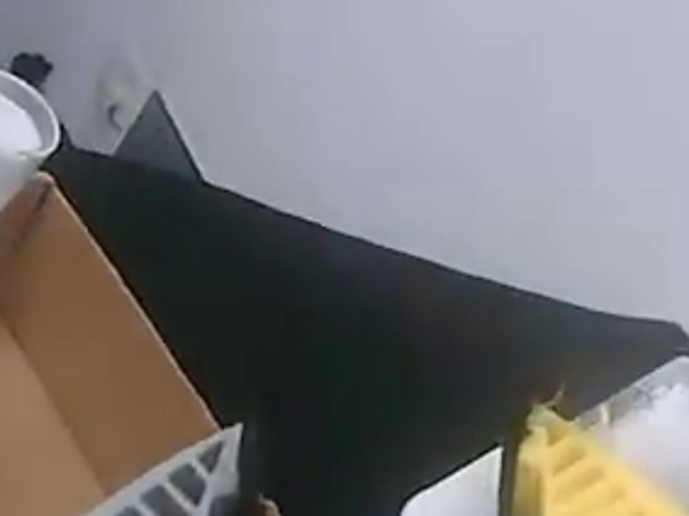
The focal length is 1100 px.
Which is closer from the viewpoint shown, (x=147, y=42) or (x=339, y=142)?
(x=339, y=142)

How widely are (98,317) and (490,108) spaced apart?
74.7 centimetres

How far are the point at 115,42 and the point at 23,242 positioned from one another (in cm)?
123.7

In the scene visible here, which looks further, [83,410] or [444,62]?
[444,62]

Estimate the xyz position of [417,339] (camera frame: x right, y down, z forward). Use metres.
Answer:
(0.040, 0.045, 0.601)

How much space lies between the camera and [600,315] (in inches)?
32.34

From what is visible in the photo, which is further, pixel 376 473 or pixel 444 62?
pixel 444 62

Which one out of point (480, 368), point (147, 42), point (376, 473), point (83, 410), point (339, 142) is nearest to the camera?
point (83, 410)

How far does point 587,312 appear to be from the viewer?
0.812 metres

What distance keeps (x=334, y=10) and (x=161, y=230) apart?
75.1 cm

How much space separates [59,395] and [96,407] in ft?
0.065

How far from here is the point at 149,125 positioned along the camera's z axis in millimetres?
1495

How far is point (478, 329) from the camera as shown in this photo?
0.663m

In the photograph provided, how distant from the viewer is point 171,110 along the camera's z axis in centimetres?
145.9

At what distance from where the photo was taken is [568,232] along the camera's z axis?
0.986 m

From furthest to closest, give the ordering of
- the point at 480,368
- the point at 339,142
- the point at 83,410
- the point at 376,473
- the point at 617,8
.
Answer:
the point at 339,142 > the point at 617,8 > the point at 480,368 > the point at 376,473 > the point at 83,410

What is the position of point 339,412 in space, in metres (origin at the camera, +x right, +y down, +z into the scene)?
(-0.002, 0.069, 0.491)

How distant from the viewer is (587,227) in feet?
3.185

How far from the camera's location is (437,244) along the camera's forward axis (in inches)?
43.37

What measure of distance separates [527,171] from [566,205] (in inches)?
2.18

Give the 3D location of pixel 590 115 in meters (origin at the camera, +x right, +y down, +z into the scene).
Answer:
(0.218, -0.126, 0.973)

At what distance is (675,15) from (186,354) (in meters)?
0.619

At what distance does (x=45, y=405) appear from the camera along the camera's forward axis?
0.375m
